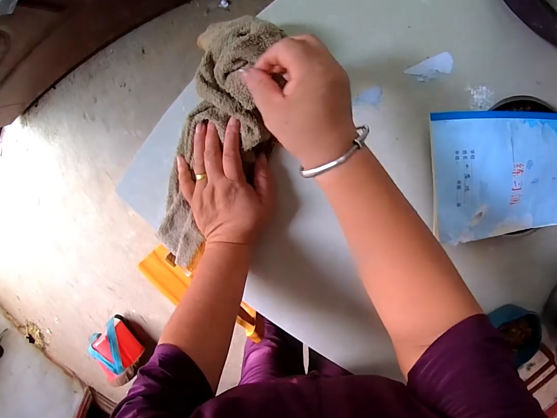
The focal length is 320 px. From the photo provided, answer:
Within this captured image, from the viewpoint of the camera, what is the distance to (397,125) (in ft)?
1.164

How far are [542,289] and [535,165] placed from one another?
0.938 feet

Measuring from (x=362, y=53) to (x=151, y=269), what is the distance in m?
0.714

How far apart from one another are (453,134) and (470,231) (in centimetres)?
13.1

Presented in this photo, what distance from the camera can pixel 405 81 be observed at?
0.337 meters

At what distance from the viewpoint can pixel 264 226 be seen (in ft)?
1.266

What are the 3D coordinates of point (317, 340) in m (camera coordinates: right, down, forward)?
(0.056, 0.205, 0.464)

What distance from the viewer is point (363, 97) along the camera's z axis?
349 mm

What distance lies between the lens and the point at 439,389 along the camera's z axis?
199 millimetres

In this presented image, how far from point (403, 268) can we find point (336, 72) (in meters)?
0.170

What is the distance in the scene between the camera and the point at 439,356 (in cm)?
22.0

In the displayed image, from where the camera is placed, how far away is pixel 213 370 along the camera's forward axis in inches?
11.97

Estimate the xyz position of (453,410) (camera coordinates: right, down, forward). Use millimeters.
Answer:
(126, 154, 178)

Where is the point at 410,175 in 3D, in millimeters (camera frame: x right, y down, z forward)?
(160, -44, 367)

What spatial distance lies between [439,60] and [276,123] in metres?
0.234

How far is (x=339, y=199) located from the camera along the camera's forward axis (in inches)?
10.09

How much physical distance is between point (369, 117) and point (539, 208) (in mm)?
272

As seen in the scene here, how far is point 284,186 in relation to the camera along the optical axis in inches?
15.28
